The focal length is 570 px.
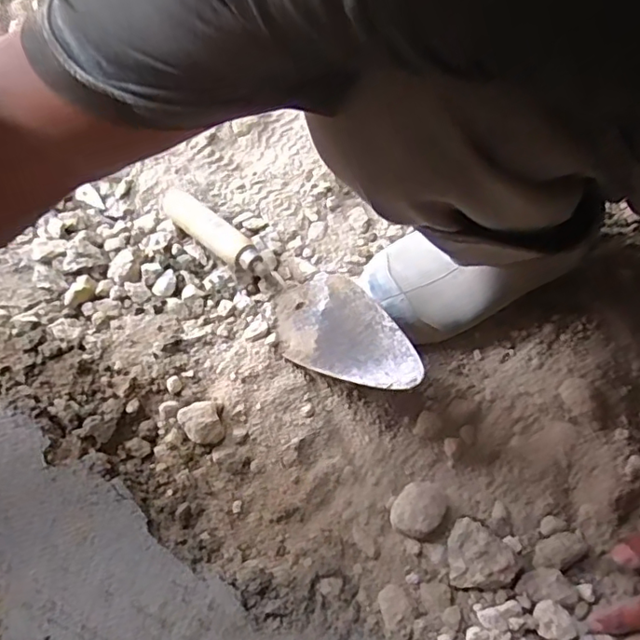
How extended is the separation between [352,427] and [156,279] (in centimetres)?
23.1

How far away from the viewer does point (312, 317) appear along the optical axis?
0.522m

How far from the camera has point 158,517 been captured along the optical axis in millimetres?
423

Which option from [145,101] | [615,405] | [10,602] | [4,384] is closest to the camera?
[145,101]

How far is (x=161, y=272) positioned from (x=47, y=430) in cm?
18.0

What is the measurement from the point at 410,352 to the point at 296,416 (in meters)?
0.114

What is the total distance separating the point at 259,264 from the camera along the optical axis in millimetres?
530

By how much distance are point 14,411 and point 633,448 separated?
0.518 meters

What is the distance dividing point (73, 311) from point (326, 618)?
336 millimetres

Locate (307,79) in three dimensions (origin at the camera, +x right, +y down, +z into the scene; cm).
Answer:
(-0.4, -8.7, 20.6)

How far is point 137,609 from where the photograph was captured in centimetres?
38.1

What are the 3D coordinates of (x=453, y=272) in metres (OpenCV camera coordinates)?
(0.126, -0.045, 0.540)

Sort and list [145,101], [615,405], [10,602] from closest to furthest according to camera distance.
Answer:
1. [145,101]
2. [10,602]
3. [615,405]

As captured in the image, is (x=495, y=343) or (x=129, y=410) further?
(x=495, y=343)

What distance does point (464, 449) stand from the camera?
1.627 feet

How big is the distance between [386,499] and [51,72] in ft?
1.254

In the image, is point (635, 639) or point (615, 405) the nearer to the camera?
point (635, 639)

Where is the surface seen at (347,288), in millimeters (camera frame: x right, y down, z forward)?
(26, -29, 524)

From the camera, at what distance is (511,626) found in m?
0.399

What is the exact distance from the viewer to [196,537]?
0.419 metres

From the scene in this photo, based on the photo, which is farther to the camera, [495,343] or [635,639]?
[495,343]

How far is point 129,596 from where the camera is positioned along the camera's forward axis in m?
0.385

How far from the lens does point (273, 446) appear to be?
0.477 m
